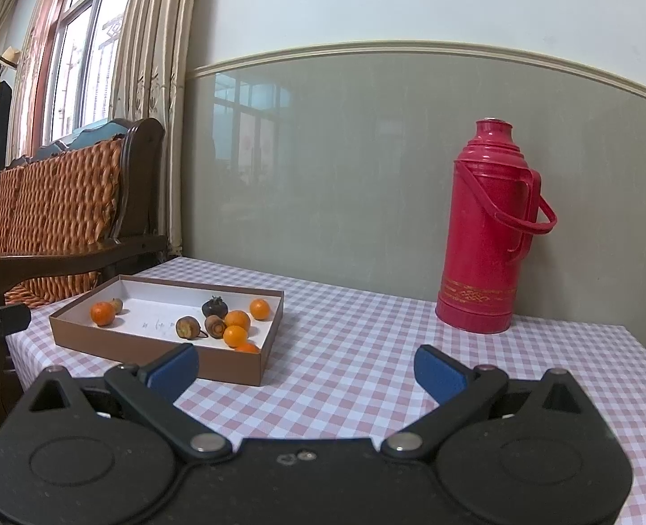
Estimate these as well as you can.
The brown box at column 244, row 365 and the surface at column 205, row 38 differ in depth, and the closer of them is the brown box at column 244, row 365.
The surface at column 586, row 369 sits 38.1 centimeters from the camera.
Relative to the camera, the surface at column 186, row 100 sits at a depth of 83.4 centimeters.
The camera sees the surface at column 149, row 407 at a depth of 6.3 centimeters.
